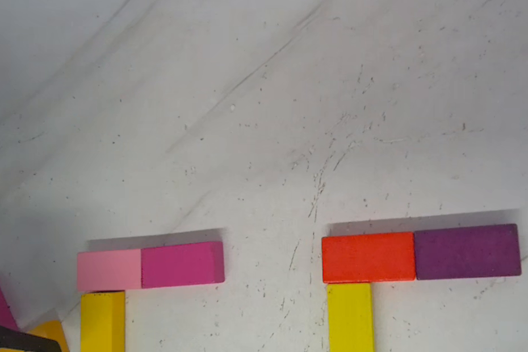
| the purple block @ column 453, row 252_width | 28mm |
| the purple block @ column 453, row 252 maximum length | 60mm |
